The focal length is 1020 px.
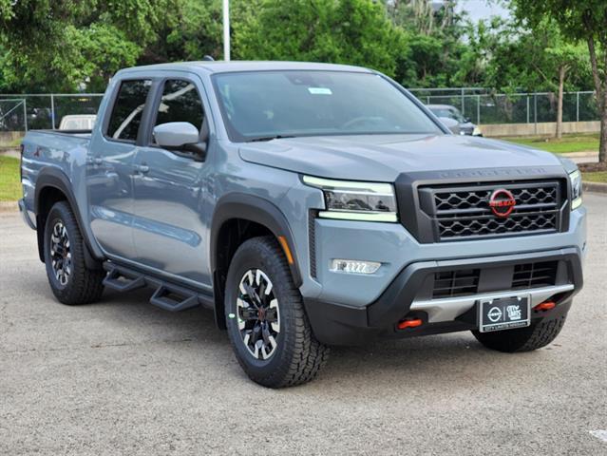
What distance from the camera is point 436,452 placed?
4.72 m

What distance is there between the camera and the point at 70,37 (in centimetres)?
2858

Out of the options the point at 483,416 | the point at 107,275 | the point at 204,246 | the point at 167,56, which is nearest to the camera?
the point at 483,416

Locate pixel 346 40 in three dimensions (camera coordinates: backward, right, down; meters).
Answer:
(-46.84, 1.96, -8.58)

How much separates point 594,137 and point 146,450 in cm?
3904

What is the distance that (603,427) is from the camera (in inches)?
199

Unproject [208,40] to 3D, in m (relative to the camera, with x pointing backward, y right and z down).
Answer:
(-56.25, -5.22, -10.31)

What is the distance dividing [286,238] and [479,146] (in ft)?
4.34

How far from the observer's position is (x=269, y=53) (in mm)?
45594

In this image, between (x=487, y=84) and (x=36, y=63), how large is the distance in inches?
777

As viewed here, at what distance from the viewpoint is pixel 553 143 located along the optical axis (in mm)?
37469

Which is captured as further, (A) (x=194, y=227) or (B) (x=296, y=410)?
(A) (x=194, y=227)

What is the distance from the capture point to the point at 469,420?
5.21 metres

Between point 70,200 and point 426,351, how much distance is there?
330 cm

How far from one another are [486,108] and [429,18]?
23088 mm

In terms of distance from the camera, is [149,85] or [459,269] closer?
[459,269]

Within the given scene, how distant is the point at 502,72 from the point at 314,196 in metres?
35.5

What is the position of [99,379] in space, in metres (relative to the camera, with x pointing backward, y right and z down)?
(-6.14, -1.23, 0.91)

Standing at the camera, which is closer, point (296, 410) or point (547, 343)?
point (296, 410)

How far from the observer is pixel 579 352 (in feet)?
21.8

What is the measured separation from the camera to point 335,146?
19.2 ft

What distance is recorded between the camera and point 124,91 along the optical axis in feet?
25.8

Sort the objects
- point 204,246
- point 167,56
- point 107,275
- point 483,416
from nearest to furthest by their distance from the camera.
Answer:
point 483,416 → point 204,246 → point 107,275 → point 167,56
